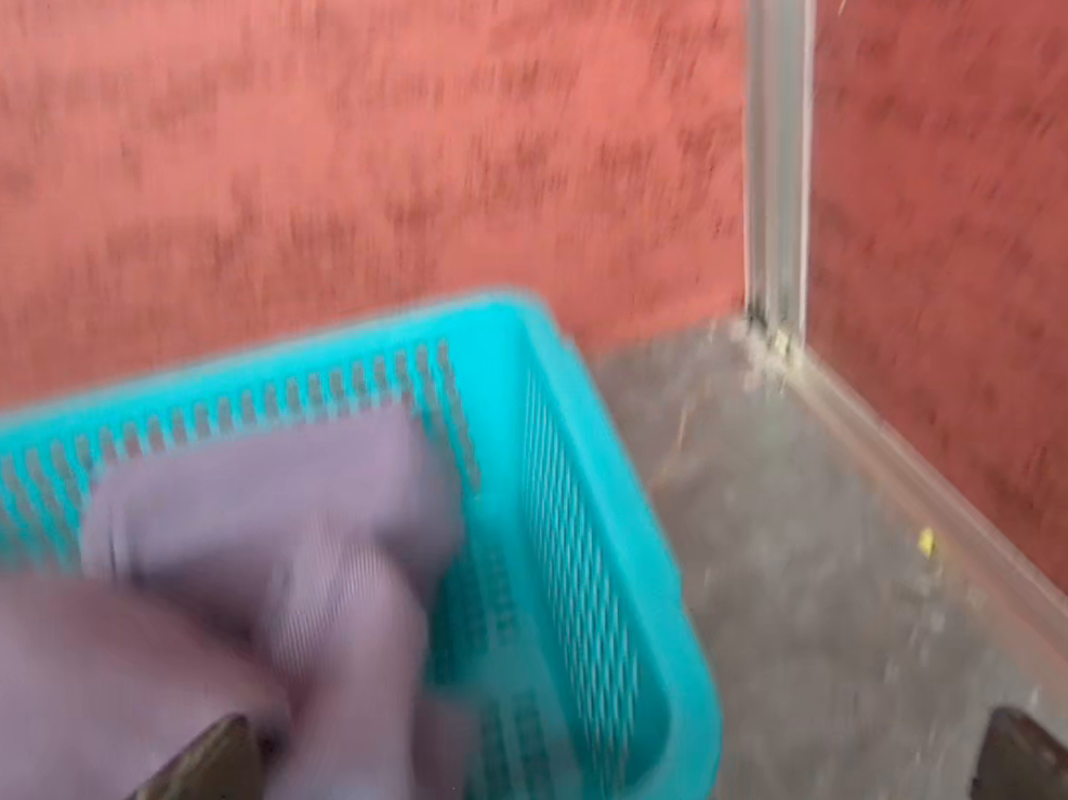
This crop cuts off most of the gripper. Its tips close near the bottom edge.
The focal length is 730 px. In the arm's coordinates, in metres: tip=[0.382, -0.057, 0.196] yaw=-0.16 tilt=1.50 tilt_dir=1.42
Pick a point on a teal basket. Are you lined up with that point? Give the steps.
Teal basket: at (564, 640)
Spot straight below the gripper: below the picture
Error right in the picture ≈ -0.037 m
Error up in the picture ≈ 0.149 m
Picture right, in the arm's axes = (cos(yaw), sin(yaw)) = (cos(-0.16), sin(-0.16)) = (0.987, -0.159)
Picture up, in the arm's axes = (-sin(yaw), cos(yaw)) = (0.159, 0.987)
Move = error right · picture right + error up · picture up = -0.037 · (0.987, -0.159) + 0.149 · (0.159, 0.987) = (-0.013, 0.153) m
Goal = tip + move = (0.382, -0.057) + (-0.013, 0.153) = (0.369, 0.096) m
Length of the move = √((-0.013)² + 0.153²) = 0.154 m
Lined up (within 0.02 m)? 0.154 ≥ 0.02, so no
